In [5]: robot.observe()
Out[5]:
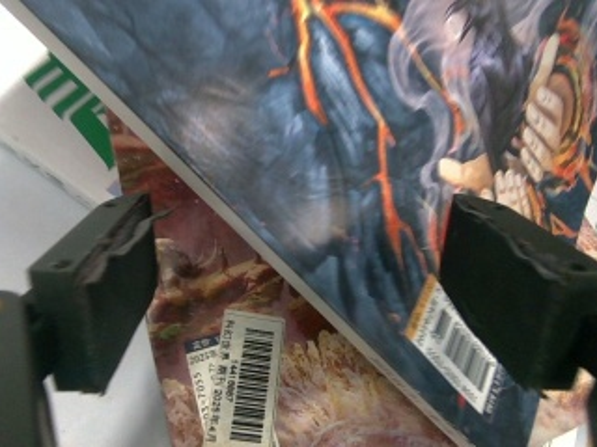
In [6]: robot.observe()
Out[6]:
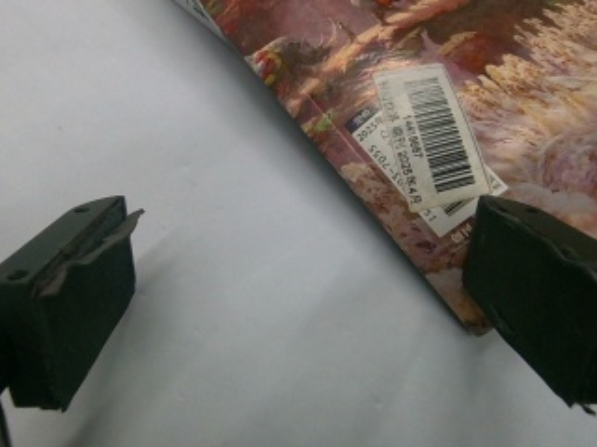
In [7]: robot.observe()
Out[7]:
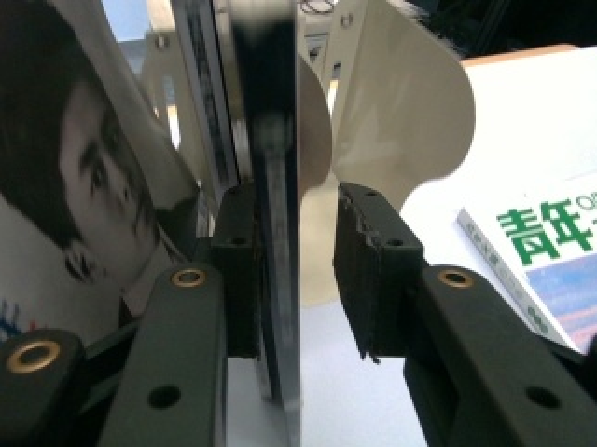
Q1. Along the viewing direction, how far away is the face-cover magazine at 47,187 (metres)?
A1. 0.150

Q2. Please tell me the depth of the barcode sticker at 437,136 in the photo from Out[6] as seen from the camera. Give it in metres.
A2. 0.122

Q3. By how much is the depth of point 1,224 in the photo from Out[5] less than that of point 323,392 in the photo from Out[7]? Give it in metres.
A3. 0.128

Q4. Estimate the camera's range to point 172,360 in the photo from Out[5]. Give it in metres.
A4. 0.118

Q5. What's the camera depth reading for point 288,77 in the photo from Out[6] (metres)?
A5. 0.128

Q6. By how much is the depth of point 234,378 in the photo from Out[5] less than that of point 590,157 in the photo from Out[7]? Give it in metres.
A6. 0.341

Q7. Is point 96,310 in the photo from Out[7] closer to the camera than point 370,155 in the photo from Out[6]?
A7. Nope.

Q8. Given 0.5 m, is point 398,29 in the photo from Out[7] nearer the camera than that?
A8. Yep.

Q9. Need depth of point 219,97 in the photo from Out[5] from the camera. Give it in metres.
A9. 0.088

